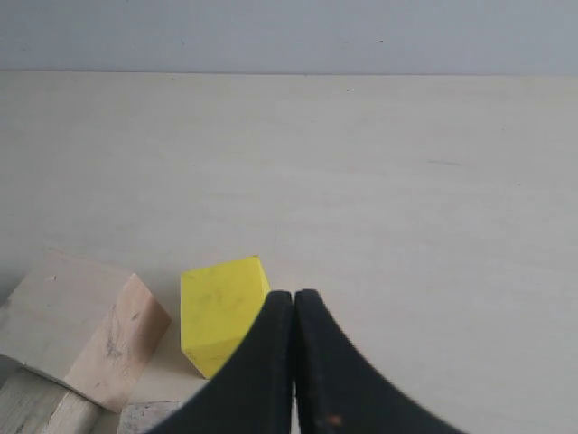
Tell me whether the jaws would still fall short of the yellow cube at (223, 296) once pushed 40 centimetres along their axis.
nope
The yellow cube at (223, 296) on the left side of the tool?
yep
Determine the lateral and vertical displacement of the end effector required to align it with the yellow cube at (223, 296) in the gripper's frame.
left: 4.5 centimetres; down: 10.0 centimetres
